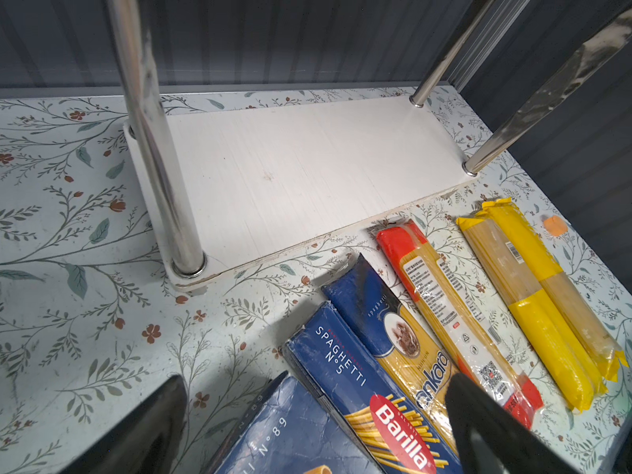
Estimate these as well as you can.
**What's the range from the camera to the spot at pixel (348, 142)? Round it.**
16 inches

**Please give distance of the spot at pixel (8, 388) from the spot at pixel (544, 286). Round it.**
27 inches

**Which is the more faraway one, the spot at pixel (51, 77) or the spot at pixel (478, 418)?**
The spot at pixel (51, 77)

